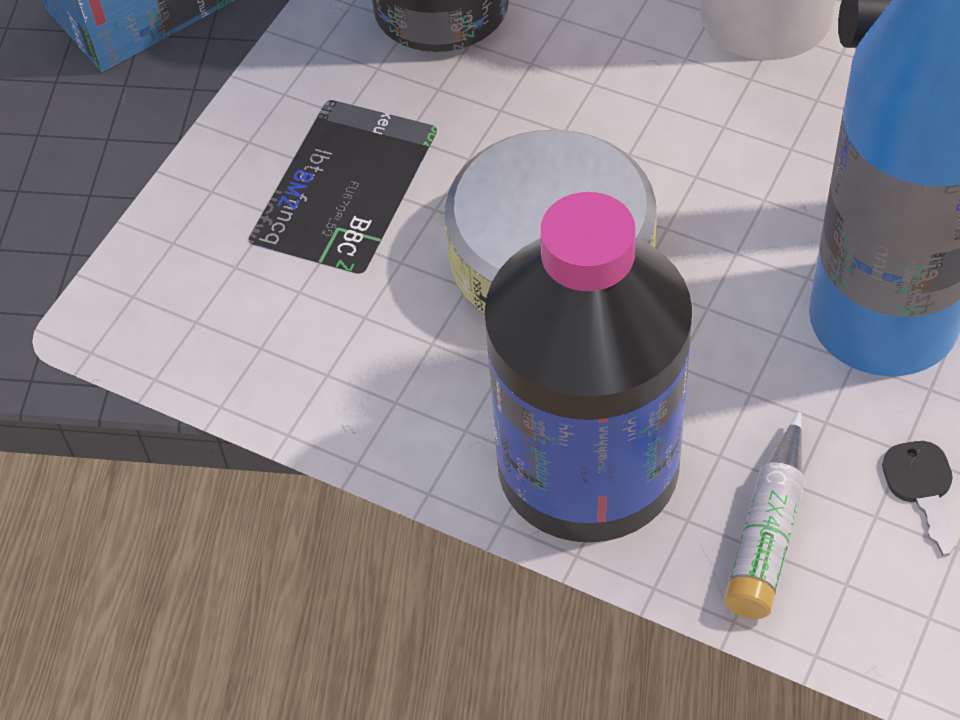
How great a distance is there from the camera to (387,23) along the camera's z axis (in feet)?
2.574

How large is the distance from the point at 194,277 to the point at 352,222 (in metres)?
0.070

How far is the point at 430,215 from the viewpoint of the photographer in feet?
2.424

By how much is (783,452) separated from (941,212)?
0.357ft

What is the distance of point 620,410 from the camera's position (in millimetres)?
574

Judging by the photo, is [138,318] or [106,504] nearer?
[138,318]

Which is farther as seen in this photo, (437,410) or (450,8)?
(450,8)

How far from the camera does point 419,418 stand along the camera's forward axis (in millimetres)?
681

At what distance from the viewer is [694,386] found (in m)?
0.683

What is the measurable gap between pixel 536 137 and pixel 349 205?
8.8 centimetres

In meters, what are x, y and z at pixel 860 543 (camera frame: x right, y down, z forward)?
(0.140, 0.068, 0.640)

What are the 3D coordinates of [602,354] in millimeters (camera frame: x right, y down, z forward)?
(39, -2, 560)

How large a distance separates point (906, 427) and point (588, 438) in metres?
0.151

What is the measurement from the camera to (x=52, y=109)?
2.578 feet

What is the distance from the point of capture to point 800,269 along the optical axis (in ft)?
2.337

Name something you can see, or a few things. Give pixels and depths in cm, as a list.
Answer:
- card (343, 186): 74.9 cm
- bottle (588, 373): 56.2 cm

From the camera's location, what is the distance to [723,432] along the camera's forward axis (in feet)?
2.199

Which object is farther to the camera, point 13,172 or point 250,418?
point 13,172
